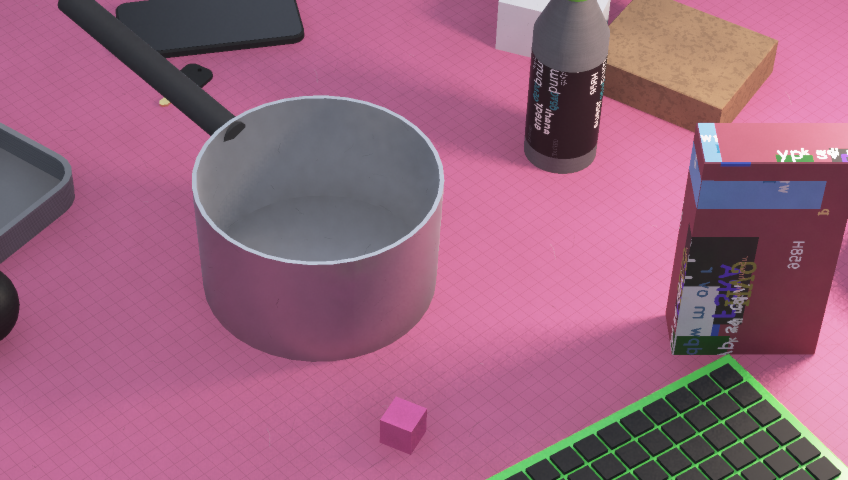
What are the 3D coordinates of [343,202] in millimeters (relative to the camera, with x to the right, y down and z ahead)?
(-59, -28, 1415)

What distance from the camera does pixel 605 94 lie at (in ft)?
4.967

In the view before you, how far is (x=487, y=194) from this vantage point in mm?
1431

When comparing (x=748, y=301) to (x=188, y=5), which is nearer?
(x=748, y=301)

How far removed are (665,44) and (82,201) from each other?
1.534 ft

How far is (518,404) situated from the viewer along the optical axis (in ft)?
4.209

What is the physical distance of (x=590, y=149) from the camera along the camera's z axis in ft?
4.739

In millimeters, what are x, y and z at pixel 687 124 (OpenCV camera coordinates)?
(203, -89, 1485)

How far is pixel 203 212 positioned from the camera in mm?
1271

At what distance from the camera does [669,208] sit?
1.425 m

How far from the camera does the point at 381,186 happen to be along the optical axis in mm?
1398

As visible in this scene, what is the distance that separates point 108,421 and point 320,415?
0.455ft

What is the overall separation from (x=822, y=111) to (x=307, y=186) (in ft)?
1.357

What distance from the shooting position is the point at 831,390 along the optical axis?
1.299 metres

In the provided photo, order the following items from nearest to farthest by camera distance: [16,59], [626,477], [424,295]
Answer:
[626,477], [424,295], [16,59]

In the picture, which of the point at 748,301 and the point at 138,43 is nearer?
the point at 748,301

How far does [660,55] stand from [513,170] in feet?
0.514
